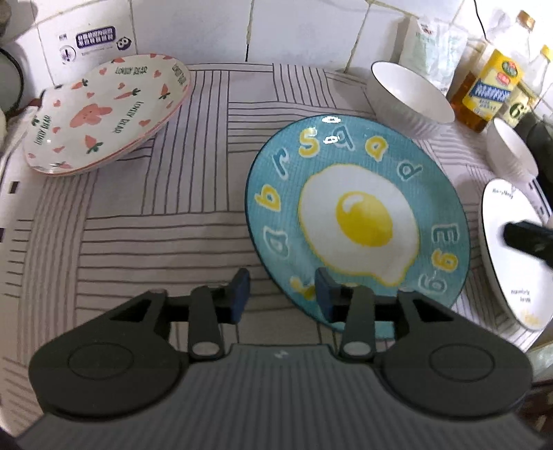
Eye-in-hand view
camera distance: the striped cloth located at (156, 208) less than the carrot-print plate located at (104, 111)?
Yep
i need the depth for the blue egg plate located at (359, 222)
(in cm) Reply in plain English.
Maybe 20.2 cm.
Which is farther from the spot the photo was taken from, pixel (464, 151) or pixel (490, 273)? Reply in plain English.
It's pixel (464, 151).
How do pixel (430, 185) and pixel (132, 88) compare, which is closer to the camera? Reply in plain English.
Pixel (430, 185), it seems.
Which lies at a shorter distance from the camera: pixel (441, 222) or pixel (140, 100)? Reply in plain English.
Closer: pixel (441, 222)
